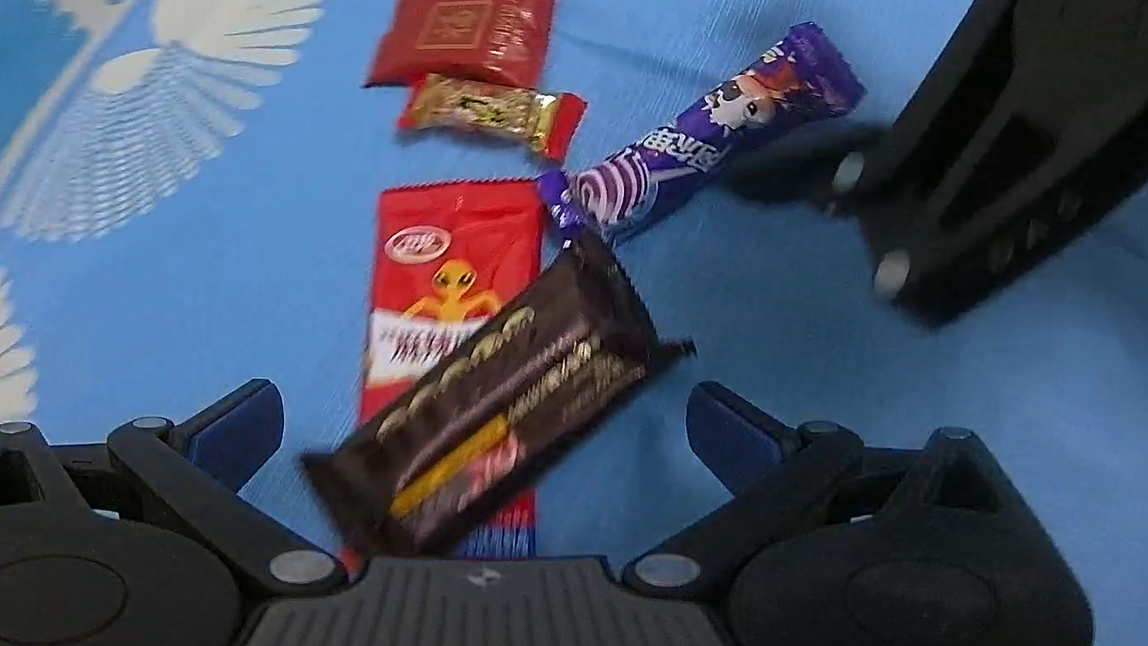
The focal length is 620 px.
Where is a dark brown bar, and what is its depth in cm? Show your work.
Pixel: (506, 398)
Edges: (447, 356), (542, 474)
Size in pixels = √((542 − 447)² + (474 − 356)²) = 151 px
Actual size ≈ 4.3 cm
Depth = focal length × actual size / size in pixels = 620 × 4.3 / 151 = 17.7 cm
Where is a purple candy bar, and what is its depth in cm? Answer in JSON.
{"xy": [707, 134], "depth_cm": 18.4}
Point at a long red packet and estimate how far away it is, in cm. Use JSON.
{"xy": [452, 297], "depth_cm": 20.1}
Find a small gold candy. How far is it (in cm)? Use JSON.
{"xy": [493, 111], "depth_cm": 22.7}
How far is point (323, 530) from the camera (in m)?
0.181
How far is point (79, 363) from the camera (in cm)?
24.1
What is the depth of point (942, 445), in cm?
7.6
